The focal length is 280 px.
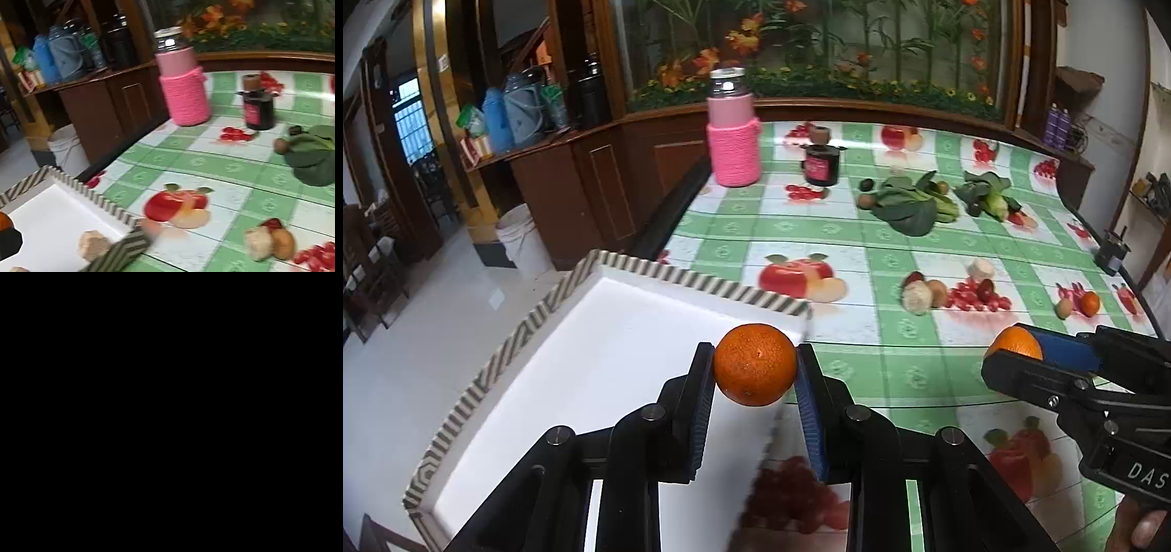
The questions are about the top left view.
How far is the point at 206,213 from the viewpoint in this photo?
11.99 inches

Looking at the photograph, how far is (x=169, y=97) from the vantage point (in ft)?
1.720

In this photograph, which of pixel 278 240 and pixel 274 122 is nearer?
pixel 278 240

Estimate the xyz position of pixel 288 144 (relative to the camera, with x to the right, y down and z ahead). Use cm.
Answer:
(17.4, 0.3, 37.5)

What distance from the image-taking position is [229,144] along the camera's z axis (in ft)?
1.438

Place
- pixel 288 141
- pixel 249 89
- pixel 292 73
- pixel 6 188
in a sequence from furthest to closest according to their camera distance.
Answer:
1. pixel 6 188
2. pixel 292 73
3. pixel 249 89
4. pixel 288 141

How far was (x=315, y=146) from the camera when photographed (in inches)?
13.48

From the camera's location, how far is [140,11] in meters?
1.409

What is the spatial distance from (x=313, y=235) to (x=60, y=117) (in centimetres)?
214.0

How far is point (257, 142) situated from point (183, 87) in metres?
0.163

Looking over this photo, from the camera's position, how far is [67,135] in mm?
1959

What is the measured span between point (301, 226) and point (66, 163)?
1922 millimetres

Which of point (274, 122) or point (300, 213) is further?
point (274, 122)

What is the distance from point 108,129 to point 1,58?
3.934 feet

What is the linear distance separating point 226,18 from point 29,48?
1.377 metres

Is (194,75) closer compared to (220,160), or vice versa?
(220,160)

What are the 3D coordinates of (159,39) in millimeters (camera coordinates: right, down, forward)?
(-10, -178, 489)

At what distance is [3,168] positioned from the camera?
272.9 cm

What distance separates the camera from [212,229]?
280 millimetres

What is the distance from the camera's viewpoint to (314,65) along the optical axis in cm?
104.5

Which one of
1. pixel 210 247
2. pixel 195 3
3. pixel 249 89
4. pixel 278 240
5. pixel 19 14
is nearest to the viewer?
pixel 278 240

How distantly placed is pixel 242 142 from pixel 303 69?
33.74 inches

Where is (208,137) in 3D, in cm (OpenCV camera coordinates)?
(7.1, 0.1, 47.6)
